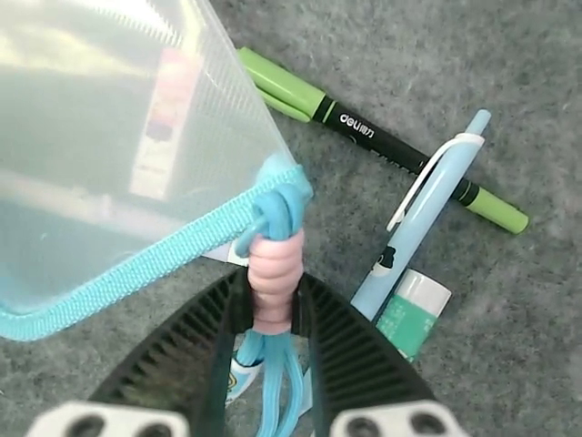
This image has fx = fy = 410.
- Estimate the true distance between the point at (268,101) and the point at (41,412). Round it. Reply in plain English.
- Straight-line distance, the point at (268,101) to the point at (41,412): 17 cm.
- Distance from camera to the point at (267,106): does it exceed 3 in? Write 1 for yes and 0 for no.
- 1
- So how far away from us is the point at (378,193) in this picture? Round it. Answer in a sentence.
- The point at (378,193) sits 18 cm from the camera.
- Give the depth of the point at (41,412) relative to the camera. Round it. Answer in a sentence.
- The point at (41,412) sits 18 cm from the camera.
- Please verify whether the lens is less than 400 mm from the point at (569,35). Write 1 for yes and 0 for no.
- 1
